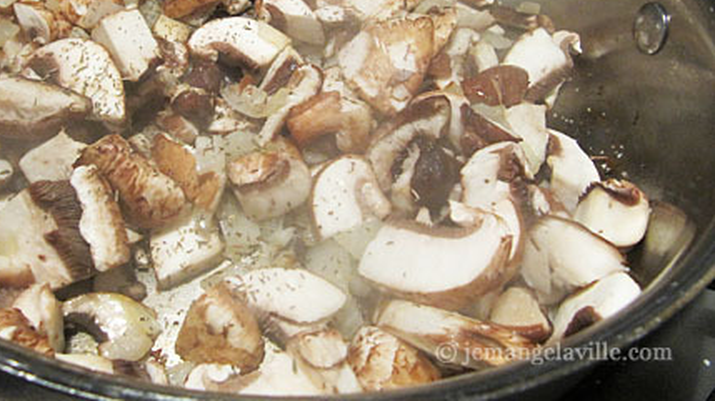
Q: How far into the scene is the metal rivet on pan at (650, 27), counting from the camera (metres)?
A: Roughly 0.396 m from the viewpoint.
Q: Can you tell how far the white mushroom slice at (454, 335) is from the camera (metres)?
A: Close to 0.323 m.
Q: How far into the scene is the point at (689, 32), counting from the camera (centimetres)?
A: I'd say 37.8 cm.
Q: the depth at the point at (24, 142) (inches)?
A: About 14.7 in.
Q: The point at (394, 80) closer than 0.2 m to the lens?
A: No.
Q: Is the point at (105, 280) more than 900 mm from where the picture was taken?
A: No.
